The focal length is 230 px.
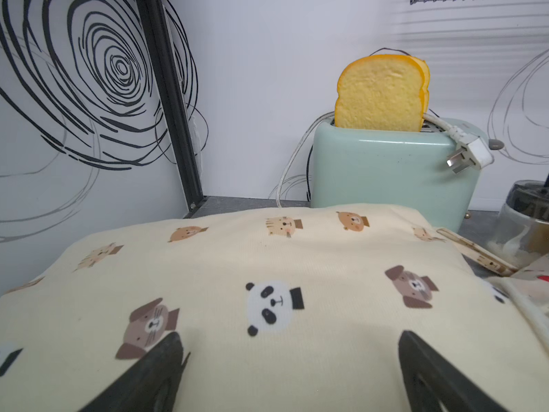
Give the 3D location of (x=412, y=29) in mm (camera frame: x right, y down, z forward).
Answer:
(231, -275, 370)

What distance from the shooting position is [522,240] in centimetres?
28.5

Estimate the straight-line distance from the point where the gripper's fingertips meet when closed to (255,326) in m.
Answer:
0.026

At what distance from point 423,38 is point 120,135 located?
51.5 centimetres

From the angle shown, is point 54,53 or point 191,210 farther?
point 191,210

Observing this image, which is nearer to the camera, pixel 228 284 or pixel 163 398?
pixel 163 398

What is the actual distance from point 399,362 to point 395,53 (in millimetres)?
456

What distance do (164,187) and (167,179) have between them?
0.059ft

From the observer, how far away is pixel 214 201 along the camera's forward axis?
0.502m

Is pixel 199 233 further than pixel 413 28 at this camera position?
No

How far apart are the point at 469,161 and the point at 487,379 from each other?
0.216 m

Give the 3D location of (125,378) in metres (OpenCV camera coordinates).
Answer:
(-0.044, 0.048, 0.071)

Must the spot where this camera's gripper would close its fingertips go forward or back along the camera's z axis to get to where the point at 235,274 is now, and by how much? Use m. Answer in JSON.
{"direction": "forward", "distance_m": 0.052}

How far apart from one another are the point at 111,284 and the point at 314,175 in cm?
27.2

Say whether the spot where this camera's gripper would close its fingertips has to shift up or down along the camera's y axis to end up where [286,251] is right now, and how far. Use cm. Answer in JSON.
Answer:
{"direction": "up", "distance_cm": 2.1}

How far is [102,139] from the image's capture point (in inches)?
13.73

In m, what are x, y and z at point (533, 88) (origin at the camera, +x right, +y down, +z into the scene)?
(0.445, -0.188, 0.365)

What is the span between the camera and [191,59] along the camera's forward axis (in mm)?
464

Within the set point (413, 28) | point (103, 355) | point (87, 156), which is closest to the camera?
point (103, 355)

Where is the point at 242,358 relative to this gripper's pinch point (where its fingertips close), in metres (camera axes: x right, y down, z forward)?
(-0.021, 0.013, 0.009)

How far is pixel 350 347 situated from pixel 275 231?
0.097 metres

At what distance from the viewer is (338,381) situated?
0.095 metres

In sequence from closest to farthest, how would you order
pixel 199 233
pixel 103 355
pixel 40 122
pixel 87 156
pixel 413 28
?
pixel 103 355 < pixel 199 233 < pixel 40 122 < pixel 87 156 < pixel 413 28

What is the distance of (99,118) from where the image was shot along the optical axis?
1.128ft

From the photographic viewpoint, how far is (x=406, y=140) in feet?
0.868

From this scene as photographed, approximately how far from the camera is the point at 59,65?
0.293 metres

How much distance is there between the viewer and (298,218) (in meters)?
0.198
